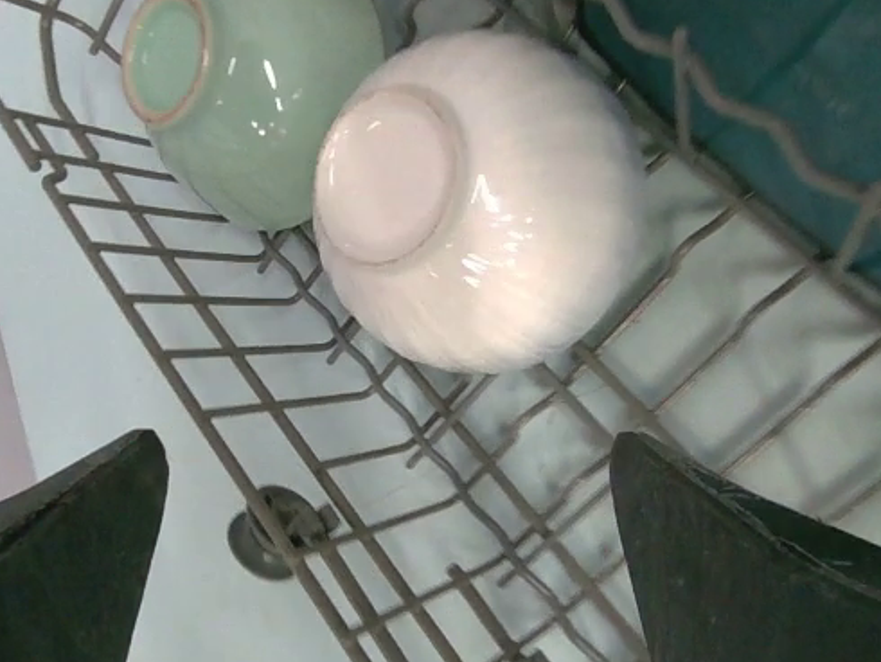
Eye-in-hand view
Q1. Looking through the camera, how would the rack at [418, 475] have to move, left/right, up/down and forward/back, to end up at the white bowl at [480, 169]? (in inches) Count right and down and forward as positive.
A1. [0.6, -4.1, -3.9]

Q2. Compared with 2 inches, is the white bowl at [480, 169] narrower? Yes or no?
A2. No.

